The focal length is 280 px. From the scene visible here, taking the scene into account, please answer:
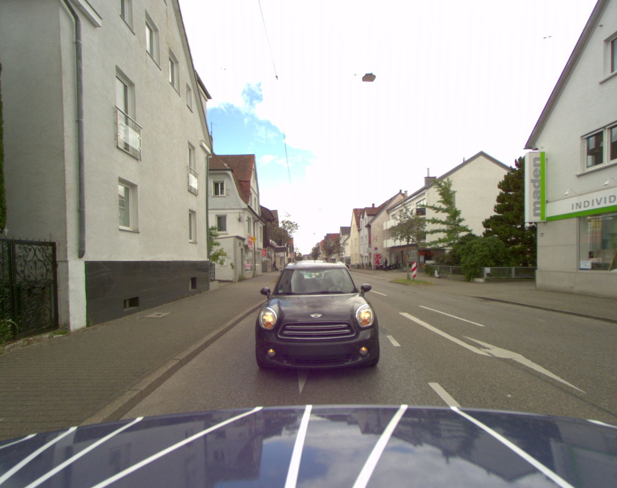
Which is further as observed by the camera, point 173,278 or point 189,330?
point 173,278

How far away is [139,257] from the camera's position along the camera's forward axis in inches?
329

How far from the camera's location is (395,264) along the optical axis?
39.6 m

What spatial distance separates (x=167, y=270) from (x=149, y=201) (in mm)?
2451

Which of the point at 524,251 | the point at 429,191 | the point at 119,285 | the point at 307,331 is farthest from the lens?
the point at 429,191

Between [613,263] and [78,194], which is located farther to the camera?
[613,263]

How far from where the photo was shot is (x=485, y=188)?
100ft

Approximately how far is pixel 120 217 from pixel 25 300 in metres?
3.55

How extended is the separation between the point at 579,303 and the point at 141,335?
13524 millimetres

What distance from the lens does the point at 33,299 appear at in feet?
17.2

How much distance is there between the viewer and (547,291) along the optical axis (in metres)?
12.3

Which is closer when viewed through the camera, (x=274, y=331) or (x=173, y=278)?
(x=274, y=331)

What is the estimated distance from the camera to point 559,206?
11987 mm

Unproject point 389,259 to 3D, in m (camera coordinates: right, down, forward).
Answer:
(12.85, 2.57, 44.28)

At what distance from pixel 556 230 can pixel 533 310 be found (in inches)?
204

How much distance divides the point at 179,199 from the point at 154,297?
415 centimetres

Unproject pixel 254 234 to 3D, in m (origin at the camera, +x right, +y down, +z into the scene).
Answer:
(-5.48, -0.88, 28.63)

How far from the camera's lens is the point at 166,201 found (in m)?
10.1

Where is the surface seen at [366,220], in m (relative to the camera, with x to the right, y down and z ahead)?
(10.18, -3.92, 49.62)

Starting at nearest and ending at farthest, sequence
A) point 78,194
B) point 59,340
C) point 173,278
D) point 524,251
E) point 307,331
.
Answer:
point 307,331
point 59,340
point 78,194
point 173,278
point 524,251

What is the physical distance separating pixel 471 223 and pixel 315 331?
32.3 meters

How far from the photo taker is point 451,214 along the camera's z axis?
80.4 ft

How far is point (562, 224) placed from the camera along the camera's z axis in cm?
1182
